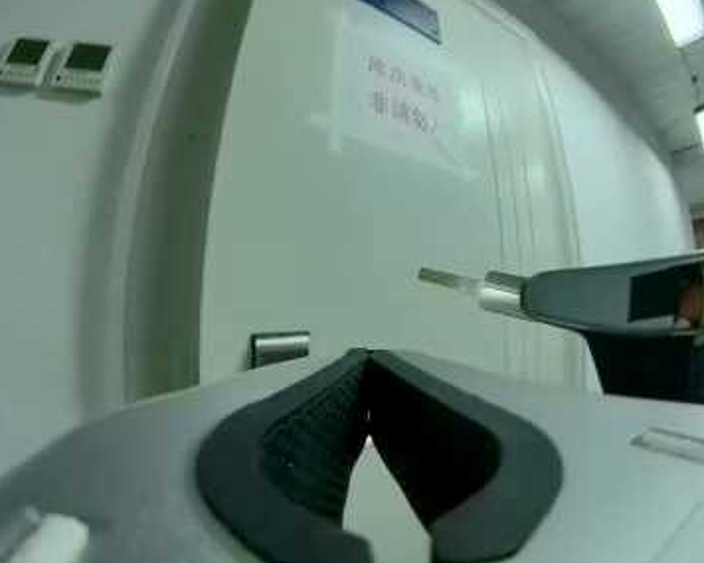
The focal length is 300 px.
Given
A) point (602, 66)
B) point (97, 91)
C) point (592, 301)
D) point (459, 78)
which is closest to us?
point (592, 301)

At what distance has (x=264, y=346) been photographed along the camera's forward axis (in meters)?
0.34

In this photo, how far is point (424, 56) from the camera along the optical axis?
1.553 ft

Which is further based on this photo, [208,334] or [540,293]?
[208,334]

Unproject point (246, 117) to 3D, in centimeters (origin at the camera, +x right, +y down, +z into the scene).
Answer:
(-13.3, -19.5, 31.6)

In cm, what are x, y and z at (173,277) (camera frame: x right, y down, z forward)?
(-21.6, 0.3, 33.8)

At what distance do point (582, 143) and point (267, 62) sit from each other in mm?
1163

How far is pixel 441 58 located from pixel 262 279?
0.58 meters

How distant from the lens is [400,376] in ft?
0.31

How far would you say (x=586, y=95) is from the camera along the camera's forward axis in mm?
980

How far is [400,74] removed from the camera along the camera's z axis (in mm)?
440

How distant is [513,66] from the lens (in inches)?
26.32

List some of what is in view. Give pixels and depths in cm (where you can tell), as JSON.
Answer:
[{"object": "key", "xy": [451, 285]}, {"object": "lock plate", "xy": [281, 348], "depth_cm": 34.6}]

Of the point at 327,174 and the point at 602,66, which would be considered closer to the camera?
the point at 327,174

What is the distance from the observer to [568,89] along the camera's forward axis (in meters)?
0.88

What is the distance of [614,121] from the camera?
45.90 inches

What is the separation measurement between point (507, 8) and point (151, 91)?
1.22m

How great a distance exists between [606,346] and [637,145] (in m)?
2.44
